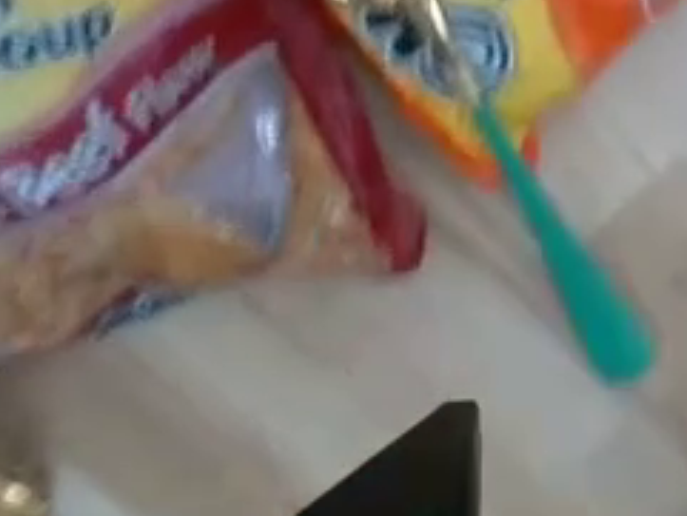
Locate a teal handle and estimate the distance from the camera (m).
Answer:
(483, 112), 0.210 m

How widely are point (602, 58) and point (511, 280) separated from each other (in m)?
0.065

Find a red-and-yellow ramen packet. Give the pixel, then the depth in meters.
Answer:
[4, 58], 0.184 meters

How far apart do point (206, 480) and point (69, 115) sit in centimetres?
11.8

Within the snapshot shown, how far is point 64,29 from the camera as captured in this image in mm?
183

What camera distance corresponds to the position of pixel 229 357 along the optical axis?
0.831 feet

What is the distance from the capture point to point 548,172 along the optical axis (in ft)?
0.765

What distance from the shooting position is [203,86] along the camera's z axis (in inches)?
7.43

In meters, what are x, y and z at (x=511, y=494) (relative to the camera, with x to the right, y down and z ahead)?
(0.048, 0.069, 0.262)

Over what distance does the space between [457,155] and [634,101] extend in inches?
2.03

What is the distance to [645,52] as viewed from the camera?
0.744 ft

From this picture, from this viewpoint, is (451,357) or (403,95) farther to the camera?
(451,357)

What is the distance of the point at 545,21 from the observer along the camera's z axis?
0.649 ft

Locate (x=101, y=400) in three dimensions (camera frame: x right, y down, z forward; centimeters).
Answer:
(-6.1, 3.7, 25.7)

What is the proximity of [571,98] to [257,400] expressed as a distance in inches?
4.52

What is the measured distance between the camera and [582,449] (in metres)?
0.258

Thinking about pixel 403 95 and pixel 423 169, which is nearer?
pixel 403 95

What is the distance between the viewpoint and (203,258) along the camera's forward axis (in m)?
0.203
